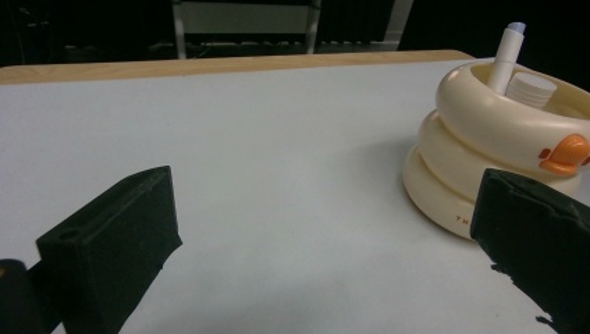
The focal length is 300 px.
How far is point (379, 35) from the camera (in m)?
2.617
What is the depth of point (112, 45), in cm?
159.1
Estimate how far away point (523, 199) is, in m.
0.068
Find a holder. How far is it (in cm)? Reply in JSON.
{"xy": [498, 149], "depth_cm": 16.9}
